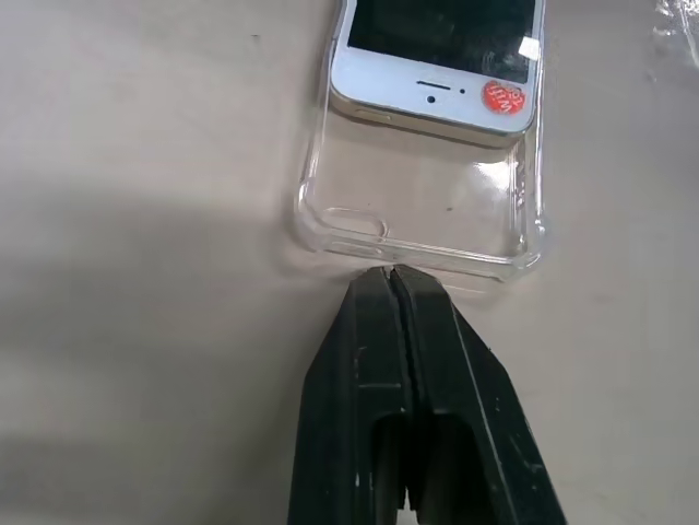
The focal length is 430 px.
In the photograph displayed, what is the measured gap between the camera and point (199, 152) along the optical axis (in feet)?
0.34

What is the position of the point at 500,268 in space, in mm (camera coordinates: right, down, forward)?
(37, 1, 105)

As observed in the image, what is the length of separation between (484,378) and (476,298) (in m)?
0.04

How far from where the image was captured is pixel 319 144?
0.358 ft

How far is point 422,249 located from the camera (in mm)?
104

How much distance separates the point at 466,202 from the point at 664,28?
96mm

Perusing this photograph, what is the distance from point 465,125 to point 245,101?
5.7cm

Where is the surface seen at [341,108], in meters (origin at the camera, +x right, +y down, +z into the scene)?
(-0.002, -0.040, 0.110)

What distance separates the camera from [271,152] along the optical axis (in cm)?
10.7

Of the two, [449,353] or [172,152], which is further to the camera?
[172,152]

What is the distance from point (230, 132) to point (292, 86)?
0.02m

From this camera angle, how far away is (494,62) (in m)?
0.11

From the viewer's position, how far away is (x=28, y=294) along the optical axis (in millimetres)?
91

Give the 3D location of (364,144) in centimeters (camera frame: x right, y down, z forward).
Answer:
(0.4, -3.1, 11.1)

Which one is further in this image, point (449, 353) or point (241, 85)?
point (241, 85)

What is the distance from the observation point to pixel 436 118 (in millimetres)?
108

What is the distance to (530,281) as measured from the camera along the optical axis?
105mm

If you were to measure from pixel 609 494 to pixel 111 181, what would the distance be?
134 millimetres

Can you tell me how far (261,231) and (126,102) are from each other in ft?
0.16

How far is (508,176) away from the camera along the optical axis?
0.368 feet
